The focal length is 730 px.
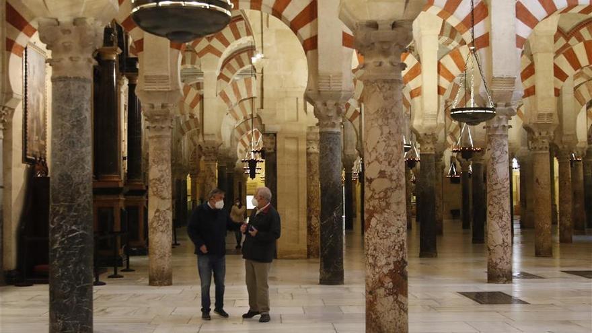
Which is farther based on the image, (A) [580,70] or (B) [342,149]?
(B) [342,149]

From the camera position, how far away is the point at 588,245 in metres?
13.2

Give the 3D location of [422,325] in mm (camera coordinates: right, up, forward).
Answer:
(879, -1105, 5094)

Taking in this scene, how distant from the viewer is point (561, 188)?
13.7 meters

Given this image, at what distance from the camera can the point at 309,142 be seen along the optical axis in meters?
10.7

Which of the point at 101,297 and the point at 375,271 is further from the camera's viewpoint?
the point at 101,297

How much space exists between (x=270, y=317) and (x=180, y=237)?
1166 centimetres

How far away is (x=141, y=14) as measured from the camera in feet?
11.9

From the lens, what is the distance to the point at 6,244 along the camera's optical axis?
7.74 m

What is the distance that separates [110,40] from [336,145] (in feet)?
12.2

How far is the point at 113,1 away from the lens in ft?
14.6

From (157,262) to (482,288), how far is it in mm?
3227

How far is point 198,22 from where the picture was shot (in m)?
3.67

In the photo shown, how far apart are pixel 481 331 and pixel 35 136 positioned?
5.76 meters

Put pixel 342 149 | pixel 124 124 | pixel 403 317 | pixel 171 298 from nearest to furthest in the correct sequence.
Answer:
pixel 403 317 < pixel 171 298 < pixel 124 124 < pixel 342 149

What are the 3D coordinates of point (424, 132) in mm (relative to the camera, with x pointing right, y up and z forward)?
(1907, 501, 10938)

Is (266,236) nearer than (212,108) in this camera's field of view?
Yes

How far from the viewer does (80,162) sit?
433 cm

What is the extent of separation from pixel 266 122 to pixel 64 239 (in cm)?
624

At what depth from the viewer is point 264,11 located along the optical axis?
26.3ft

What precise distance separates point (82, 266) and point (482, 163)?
41.8ft

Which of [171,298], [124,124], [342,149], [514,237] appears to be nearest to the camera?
[171,298]

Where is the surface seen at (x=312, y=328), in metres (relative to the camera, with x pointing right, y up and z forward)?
(0.11, -1.10, 4.97)
